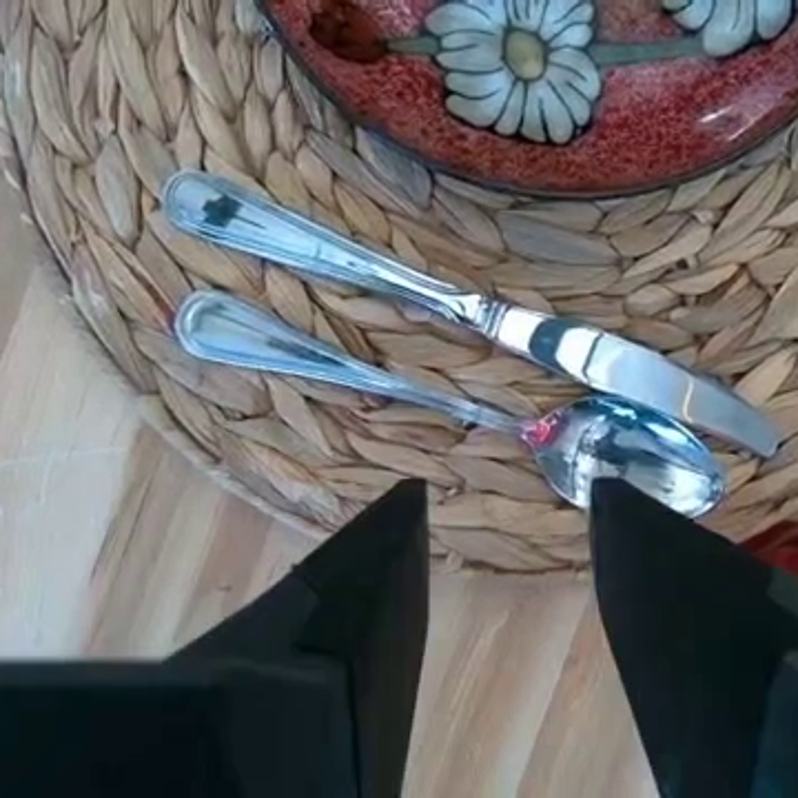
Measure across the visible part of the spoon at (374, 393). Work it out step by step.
True size: about 17.5 cm
Edge pixels: (179, 341), (723, 486)
Apparent size = sqrt((723 - 179)^2 + (486 - 341)^2) = 563 px
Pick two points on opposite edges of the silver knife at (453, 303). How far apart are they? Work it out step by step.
True size: about 21.8 cm
Edge pixels: (164, 188), (777, 433)
Apparent size = sqrt((777 - 164)^2 + (433 - 188)^2) = 660 px
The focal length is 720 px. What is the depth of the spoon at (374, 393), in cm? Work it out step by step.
Depth = focal length * true size / apparent size = 720 * 17.5 / 563 = 22.4 cm
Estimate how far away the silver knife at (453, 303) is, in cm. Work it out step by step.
Depth = focal length * true size / apparent size = 720 * 21.8 / 660 = 23.8 cm
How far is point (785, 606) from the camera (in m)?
0.07
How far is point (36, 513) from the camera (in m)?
0.24
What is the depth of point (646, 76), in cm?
22.9
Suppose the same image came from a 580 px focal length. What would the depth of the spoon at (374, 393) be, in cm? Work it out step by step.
Depth = focal length * true size / apparent size = 580 * 17.5 / 563 = 18.0 cm
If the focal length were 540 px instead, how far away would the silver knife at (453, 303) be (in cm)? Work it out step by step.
Depth = focal length * true size / apparent size = 540 * 21.8 / 660 = 17.8 cm
